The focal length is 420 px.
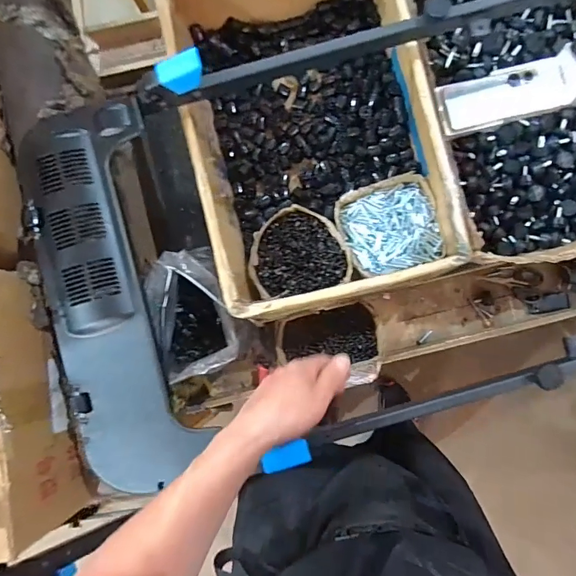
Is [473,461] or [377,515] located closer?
[377,515]

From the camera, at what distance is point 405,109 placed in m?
0.687

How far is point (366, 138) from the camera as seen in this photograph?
2.377 feet

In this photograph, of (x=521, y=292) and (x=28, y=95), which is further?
(x=521, y=292)

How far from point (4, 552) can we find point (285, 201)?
593 mm

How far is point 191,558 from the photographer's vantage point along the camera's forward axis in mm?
382

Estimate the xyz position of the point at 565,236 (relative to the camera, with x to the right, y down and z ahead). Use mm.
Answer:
(473, -88, 652)

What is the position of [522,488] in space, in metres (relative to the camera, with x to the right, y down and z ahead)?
(0.943, 0.799, 1.550)

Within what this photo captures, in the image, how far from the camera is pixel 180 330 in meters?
0.725

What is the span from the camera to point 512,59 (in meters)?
0.681

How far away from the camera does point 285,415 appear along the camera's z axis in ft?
1.382

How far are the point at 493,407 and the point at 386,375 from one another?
60.2 centimetres

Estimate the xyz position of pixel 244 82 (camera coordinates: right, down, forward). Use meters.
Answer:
(-0.053, -0.280, 0.587)

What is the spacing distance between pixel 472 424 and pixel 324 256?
1407mm

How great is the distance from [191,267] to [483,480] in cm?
164.5

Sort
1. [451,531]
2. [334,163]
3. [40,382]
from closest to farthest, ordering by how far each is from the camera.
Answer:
[451,531] → [40,382] → [334,163]

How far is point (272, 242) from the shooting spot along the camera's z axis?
2.292 feet

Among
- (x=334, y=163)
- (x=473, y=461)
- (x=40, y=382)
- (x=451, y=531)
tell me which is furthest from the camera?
(x=473, y=461)

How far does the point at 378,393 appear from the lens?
1.402 m

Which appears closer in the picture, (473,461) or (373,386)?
(373,386)

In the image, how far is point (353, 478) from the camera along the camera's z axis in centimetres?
61.4

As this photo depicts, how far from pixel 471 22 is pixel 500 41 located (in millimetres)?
194

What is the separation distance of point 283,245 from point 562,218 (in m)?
0.474
